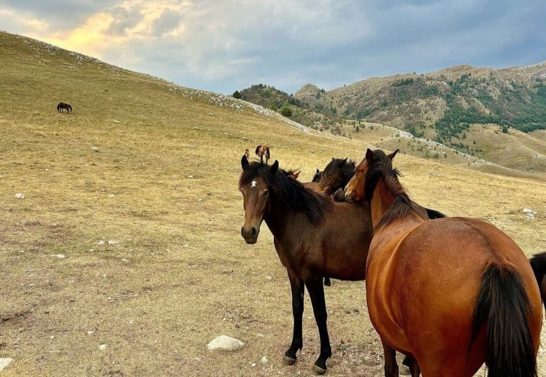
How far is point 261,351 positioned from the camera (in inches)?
174

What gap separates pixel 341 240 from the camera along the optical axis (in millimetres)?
4246

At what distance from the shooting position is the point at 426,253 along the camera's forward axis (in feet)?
6.98

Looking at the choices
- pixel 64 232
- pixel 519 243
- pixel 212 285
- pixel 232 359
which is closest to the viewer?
pixel 232 359

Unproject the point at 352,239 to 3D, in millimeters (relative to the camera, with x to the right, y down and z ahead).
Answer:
(967, 618, 4273)

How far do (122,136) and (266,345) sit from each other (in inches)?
784

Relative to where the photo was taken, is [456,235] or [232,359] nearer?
[456,235]

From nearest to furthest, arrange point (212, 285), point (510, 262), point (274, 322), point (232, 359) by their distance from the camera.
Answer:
point (510, 262) < point (232, 359) < point (274, 322) < point (212, 285)

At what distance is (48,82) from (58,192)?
24061mm

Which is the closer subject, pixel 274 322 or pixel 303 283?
pixel 303 283

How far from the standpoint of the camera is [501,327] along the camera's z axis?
5.84 ft

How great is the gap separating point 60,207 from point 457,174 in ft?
72.9

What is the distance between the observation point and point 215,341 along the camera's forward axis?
4465mm

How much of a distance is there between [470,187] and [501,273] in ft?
63.5

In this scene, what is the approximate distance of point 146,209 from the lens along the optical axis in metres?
10.7

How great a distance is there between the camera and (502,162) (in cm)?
6519

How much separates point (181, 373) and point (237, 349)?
76 centimetres

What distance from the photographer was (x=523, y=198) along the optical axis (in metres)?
16.4

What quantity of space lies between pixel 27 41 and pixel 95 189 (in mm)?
41277

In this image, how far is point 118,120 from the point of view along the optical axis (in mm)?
25078

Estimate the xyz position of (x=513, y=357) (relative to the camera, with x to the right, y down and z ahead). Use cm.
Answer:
(122, 86, 178)

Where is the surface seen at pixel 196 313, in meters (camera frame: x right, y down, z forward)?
(-1.14, 1.88, 5.25)

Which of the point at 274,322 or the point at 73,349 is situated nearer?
the point at 73,349
